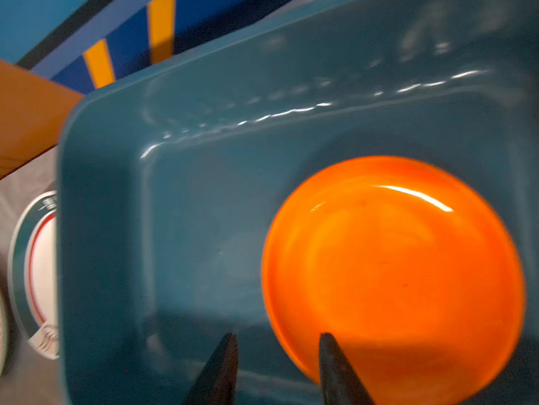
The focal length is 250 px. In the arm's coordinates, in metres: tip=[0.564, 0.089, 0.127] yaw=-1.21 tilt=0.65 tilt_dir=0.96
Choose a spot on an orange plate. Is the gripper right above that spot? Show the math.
Orange plate: at (391, 266)
Going straight down, the gripper lands at: (323, 287)
Error right in the picture ≈ 0.045 m
Error up in the picture ≈ 0.015 m
Picture right, in the arm's axes = (cos(yaw), sin(yaw)) = (cos(-1.21), sin(-1.21)) = (0.353, -0.936)
Picture up, in the arm's axes = (-sin(yaw), cos(yaw)) = (0.936, 0.353)
Move = error right × picture right + error up × picture up = 0.045 × (0.353, -0.936) + 0.015 × (0.936, 0.353) = (0.030, -0.037) m
Goal = tip + move = (0.564, 0.089) + (0.030, -0.037) = (0.594, 0.052) m
Distance to move = √(0.030² + (-0.037)²) = 0.048 m
Lined up (within 0.02 m)? 0.048 ≥ 0.02, so no
